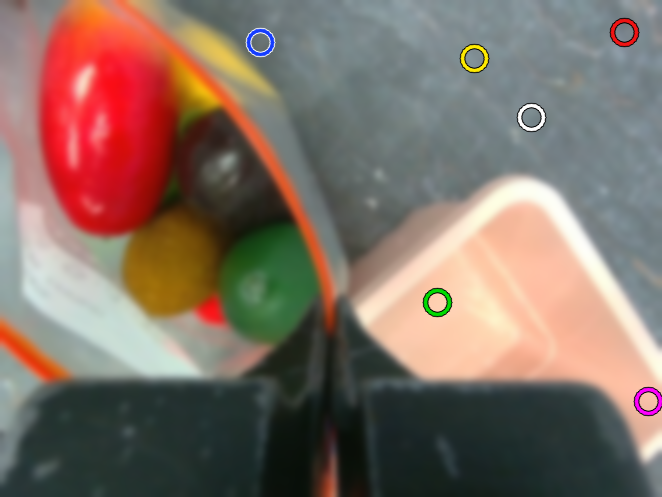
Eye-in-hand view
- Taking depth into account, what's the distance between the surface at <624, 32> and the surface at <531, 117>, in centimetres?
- I get 11.4 cm.
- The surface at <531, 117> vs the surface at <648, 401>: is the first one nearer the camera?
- No
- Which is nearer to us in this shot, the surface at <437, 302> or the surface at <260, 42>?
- I'd say the surface at <260, 42>.
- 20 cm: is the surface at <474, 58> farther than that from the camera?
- Yes
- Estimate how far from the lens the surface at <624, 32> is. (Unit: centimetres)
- 37.4 cm.
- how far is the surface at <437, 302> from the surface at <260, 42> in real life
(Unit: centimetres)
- My estimate is 26.2 cm.
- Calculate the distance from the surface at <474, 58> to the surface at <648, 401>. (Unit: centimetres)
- About 28.5 cm.
